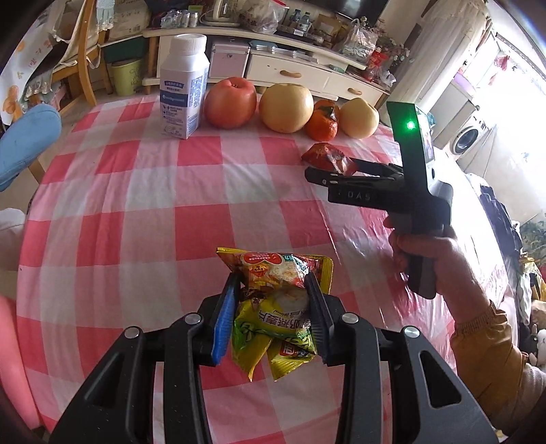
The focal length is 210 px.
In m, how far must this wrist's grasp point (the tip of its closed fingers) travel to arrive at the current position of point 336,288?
0.098

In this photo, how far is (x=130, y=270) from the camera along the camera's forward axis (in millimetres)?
150

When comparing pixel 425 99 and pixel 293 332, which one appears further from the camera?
pixel 425 99

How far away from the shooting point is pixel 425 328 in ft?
0.665

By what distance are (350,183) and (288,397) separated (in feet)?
0.665

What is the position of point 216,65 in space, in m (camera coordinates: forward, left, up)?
(0.904, 0.327, 0.914)

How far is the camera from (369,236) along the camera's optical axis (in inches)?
9.69

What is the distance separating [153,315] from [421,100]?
203.4 cm

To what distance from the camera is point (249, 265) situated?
0.110 m

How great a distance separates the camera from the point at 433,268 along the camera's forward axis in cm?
17.4

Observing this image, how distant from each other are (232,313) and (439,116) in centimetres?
256.3

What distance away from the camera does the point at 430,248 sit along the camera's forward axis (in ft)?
0.535

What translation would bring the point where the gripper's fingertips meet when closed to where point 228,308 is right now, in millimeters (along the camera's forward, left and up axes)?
(-39, 21, -4)

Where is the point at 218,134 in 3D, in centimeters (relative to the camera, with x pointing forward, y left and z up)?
(26.2, 7.7, 12.5)

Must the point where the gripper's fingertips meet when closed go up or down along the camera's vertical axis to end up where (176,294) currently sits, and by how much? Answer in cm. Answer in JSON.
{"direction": "down", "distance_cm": 2.2}

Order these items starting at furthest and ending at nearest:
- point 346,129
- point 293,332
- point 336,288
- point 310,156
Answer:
point 346,129 → point 310,156 → point 336,288 → point 293,332

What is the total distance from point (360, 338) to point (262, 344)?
55mm

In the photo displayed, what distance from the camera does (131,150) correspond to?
0.689ft

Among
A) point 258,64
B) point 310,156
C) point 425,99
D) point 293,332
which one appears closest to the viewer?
point 293,332

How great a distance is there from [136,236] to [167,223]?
1.36 inches

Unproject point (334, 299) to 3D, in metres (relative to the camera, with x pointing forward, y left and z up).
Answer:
(0.093, -0.029, -0.035)

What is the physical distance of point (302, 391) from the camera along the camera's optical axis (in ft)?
0.459

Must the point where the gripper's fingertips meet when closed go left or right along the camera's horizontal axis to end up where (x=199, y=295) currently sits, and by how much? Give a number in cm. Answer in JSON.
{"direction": "left", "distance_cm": 6.2}

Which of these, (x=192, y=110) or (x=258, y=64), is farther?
(x=258, y=64)

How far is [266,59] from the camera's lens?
3.173ft

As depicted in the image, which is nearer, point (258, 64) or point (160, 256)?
point (160, 256)

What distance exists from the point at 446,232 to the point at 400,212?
6.0 cm
